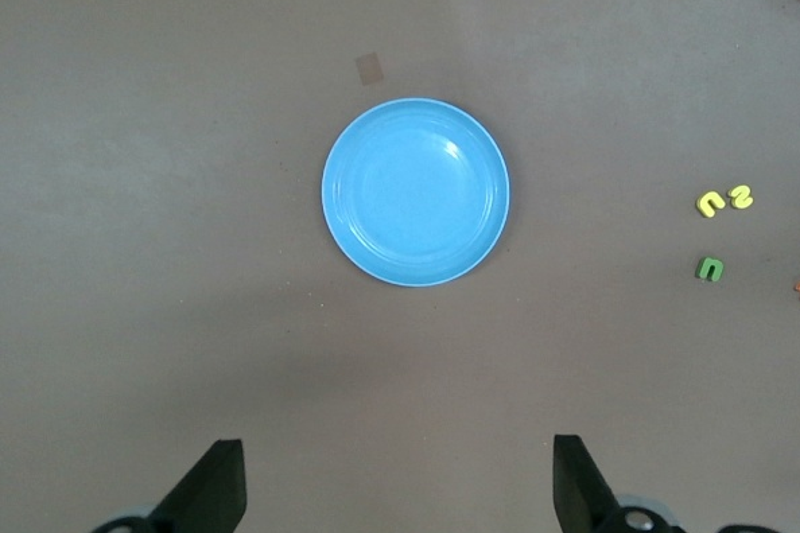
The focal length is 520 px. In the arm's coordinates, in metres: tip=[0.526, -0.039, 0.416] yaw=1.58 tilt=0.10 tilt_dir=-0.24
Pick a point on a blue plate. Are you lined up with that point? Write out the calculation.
Blue plate: at (414, 172)
Spot straight below the gripper: (434, 240)
Offset right in the picture ≈ -0.020 m
Offset up in the picture ≈ 0.074 m
Picture right, in the arm's axes = (cos(yaw), sin(yaw)) = (cos(1.58), sin(1.58)) = (-0.009, 1.000)
Picture up, in the arm's axes = (-sin(yaw), cos(yaw)) = (-1.000, -0.009)
Move = offset right × picture right + offset up × picture up = -0.020 × (-0.009, 1.000) + 0.074 × (-1.000, -0.009) = (-0.074, -0.021) m
Target = tip + move = (0.526, -0.039) + (-0.074, -0.021) = (0.452, -0.060) m
Length of the move = √((-0.074)² + (-0.021)²) = 0.077 m
Lined up (within 0.02 m)? 0.077 ≥ 0.02, so no
